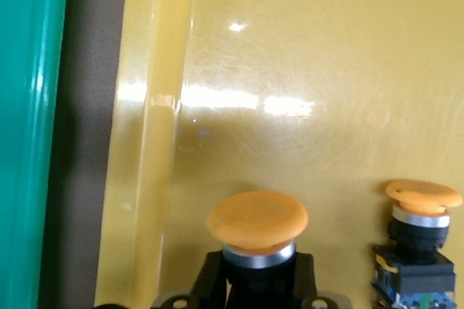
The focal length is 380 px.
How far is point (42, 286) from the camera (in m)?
0.184
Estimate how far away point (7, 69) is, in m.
0.177
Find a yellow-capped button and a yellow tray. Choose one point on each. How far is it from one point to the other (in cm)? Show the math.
Yellow-capped button: pixel (420, 197), depth: about 19.6 cm
Yellow tray: pixel (321, 51), depth: about 20.6 cm
Offset across the image: about 9.2 cm
Depth offset = 20.6 - 19.6 = 1.0 cm
Distance = sqrt(offset across the image^2 + depth offset^2) = sqrt(9.2^2 + 1.0^2) = 9.3 cm
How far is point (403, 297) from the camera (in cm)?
19.5
